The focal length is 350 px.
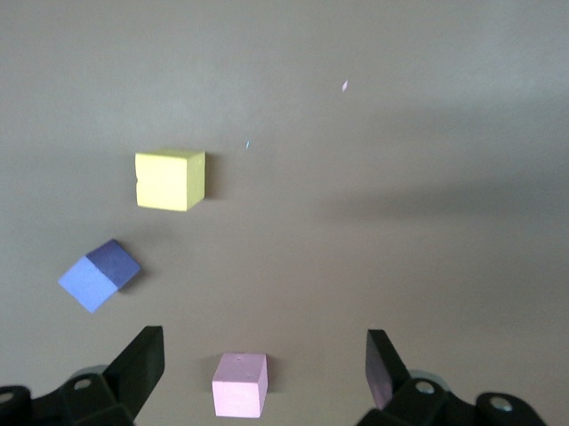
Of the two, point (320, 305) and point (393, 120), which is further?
point (320, 305)

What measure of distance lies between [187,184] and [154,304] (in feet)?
0.73

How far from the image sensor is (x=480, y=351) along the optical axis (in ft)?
1.55

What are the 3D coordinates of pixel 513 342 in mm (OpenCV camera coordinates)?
(308, 171, 465)

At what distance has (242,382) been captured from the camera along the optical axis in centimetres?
45.8

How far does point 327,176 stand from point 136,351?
13.12 inches

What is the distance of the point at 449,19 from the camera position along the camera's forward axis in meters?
0.37

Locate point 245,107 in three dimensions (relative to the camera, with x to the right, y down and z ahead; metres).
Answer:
(-0.050, -0.131, 0.412)

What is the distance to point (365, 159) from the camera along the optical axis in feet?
1.36

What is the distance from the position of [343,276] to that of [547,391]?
0.34m

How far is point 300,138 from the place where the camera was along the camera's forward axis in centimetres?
41.5

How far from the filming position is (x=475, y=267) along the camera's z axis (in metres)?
0.44

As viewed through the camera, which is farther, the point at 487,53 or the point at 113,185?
the point at 113,185

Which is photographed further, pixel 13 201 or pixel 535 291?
pixel 13 201

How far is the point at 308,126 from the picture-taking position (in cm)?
41.1

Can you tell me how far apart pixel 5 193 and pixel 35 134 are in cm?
10.1

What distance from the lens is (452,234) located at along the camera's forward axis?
431 millimetres
